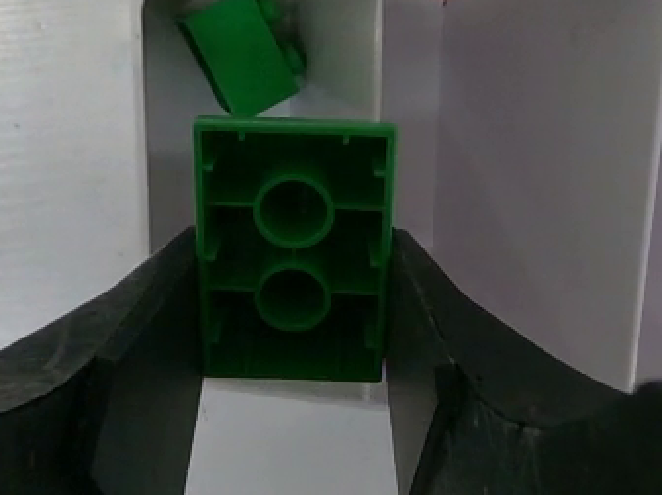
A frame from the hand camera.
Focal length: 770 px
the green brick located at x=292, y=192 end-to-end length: 2in.
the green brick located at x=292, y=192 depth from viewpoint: 5in.
